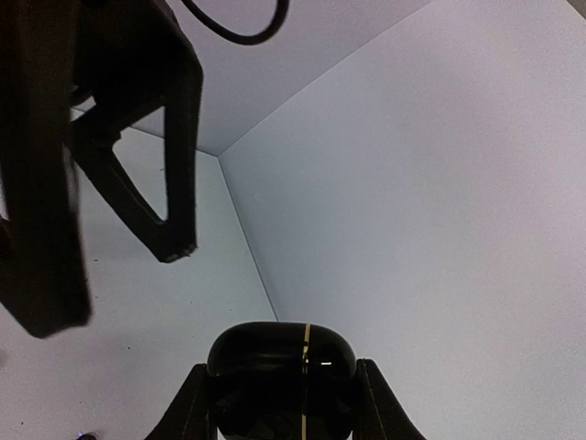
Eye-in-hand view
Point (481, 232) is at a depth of 464 mm.
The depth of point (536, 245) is 408 mm.
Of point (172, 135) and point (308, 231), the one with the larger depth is point (308, 231).
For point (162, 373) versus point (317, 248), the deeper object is point (317, 248).
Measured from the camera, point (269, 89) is 640 mm away.
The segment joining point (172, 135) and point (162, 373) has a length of 376 mm.
